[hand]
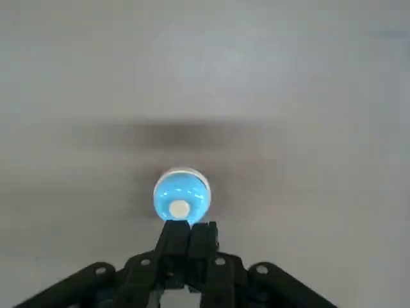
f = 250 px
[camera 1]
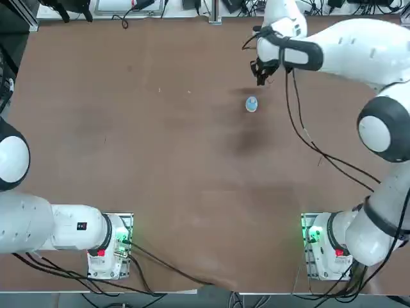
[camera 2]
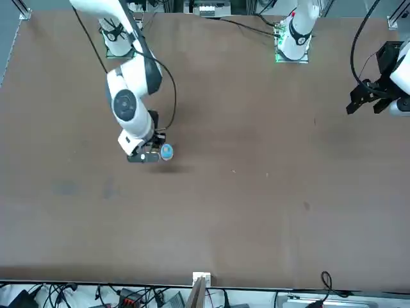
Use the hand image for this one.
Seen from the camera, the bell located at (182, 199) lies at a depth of 24.9 cm.
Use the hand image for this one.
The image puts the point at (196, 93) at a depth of 25.8 cm.
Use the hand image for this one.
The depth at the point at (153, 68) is 25.1 cm.
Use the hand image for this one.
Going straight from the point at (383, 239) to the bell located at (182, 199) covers 25.5 cm.
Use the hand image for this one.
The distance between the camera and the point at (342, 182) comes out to 28.4 cm.
